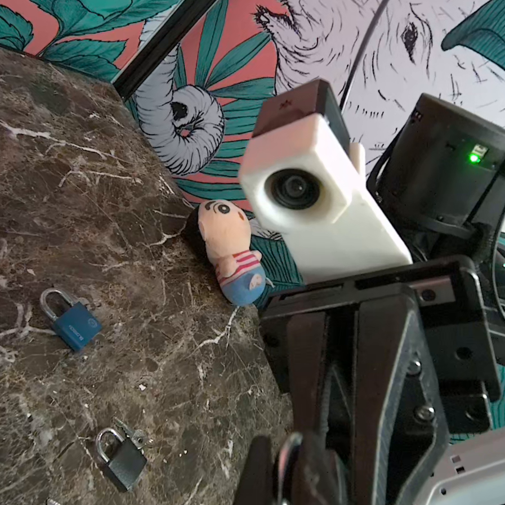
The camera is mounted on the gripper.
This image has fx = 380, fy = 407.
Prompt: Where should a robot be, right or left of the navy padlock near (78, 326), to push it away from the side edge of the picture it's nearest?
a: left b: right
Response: a: left

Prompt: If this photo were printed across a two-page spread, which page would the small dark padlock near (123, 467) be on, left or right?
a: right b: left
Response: b: left

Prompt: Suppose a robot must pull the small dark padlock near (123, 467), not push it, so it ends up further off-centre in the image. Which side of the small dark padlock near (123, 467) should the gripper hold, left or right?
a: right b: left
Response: b: left

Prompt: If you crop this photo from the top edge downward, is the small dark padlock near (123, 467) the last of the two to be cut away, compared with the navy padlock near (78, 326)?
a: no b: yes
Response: b: yes

